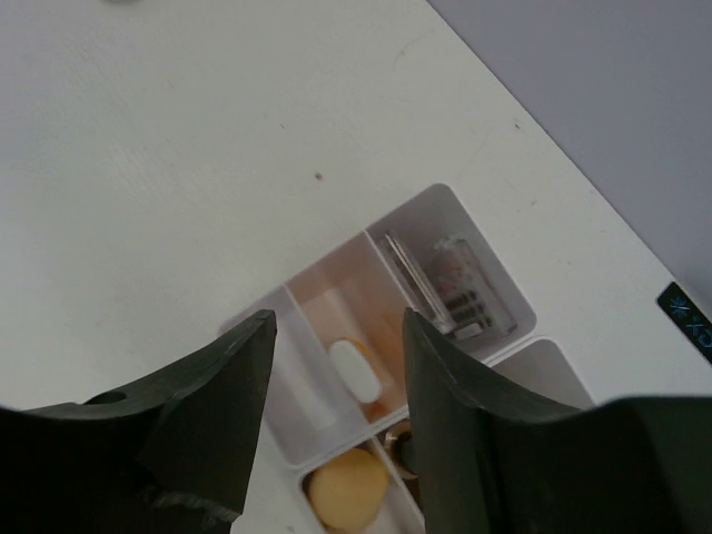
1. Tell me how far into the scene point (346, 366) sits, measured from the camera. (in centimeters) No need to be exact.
22 cm from the camera.
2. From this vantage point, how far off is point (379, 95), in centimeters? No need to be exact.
Roughly 40 cm.
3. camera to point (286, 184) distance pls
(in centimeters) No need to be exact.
It's roughly 36 cm from the lens.
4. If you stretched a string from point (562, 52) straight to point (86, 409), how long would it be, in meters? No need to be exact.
It comes to 0.43 m.
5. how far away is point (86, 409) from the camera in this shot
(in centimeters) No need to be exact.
Point (86, 409) sits about 7 cm away.
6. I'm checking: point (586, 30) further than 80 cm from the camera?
nope
